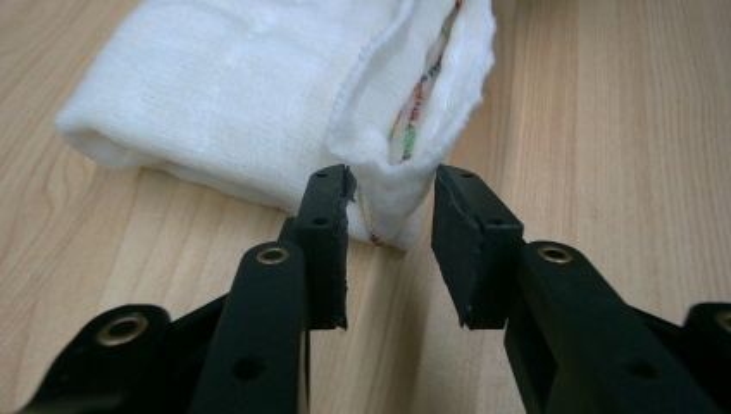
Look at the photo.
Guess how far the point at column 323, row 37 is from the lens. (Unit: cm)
Around 13.7 centimetres

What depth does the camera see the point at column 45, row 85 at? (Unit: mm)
Around 174 millimetres

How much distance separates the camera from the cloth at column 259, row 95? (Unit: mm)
Around 126 millimetres

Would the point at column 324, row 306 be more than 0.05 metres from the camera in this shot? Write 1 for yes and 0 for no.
1

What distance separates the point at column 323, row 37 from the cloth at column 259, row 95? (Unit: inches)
Around 1.3 inches

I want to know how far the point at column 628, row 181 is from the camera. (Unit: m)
Around 0.140 metres

